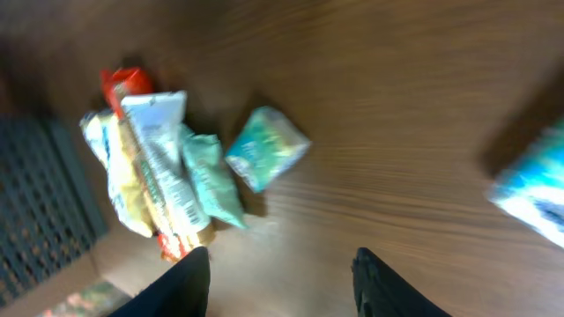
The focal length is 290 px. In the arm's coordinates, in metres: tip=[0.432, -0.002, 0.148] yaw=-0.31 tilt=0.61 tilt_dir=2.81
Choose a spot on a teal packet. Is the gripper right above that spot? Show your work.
Teal packet: at (269, 146)
Spot straight below the gripper: (402, 135)
Offset right in the picture ≈ -0.100 m
Offset up in the picture ≈ -0.022 m
Picture right, in the arm's axes = (cos(yaw), sin(yaw)) = (cos(-0.31), sin(-0.31)) = (0.952, -0.305)
Picture up, in the arm's axes = (-sin(yaw), cos(yaw)) = (0.305, 0.952)
Move = offset right · picture right + offset up · picture up = -0.100 · (0.952, -0.305) + (-0.022) · (0.305, 0.952) = (-0.102, 0.010) m
Target = tip + move = (0.432, -0.002) + (-0.102, 0.010) = (0.330, 0.008) m
Distance to move = √((-0.102)² + 0.010²) = 0.102 m
Lined up (within 0.02 m)? 0.102 ≥ 0.02, so no
